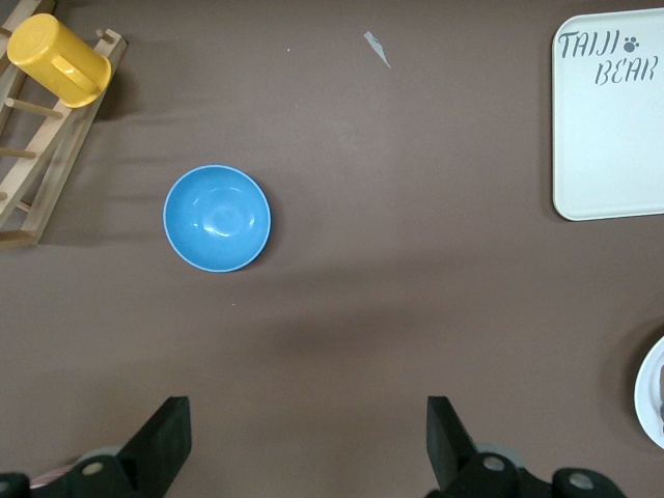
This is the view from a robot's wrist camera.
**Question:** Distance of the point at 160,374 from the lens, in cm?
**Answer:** I'd say 58.5 centimeters.

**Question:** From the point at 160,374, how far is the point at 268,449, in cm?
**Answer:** I get 19.7 centimeters.

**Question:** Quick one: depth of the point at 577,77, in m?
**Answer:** 0.530 meters or so.

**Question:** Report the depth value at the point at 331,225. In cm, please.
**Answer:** 55.5 centimeters from the camera.

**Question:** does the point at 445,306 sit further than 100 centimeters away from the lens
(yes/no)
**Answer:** no

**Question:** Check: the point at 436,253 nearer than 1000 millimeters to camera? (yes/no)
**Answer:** yes

